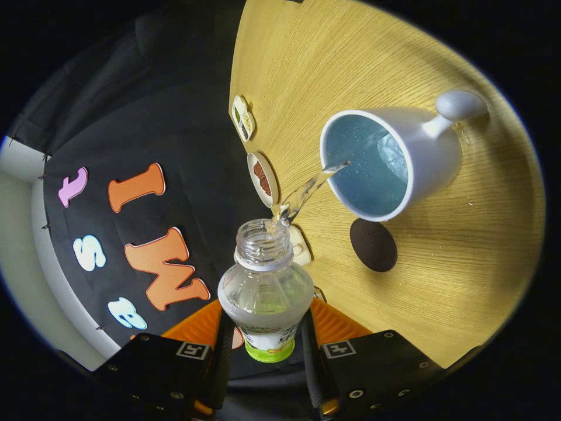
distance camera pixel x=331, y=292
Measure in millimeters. About 533 mm.
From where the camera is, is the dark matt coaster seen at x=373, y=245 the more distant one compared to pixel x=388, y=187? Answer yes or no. Yes.
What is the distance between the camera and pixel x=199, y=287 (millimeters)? About 687 mm.
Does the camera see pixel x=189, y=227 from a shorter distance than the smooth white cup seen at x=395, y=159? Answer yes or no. No.
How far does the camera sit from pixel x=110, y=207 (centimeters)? About 63.2 cm.
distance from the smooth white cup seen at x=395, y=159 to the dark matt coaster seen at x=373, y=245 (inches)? About 7.5 in.
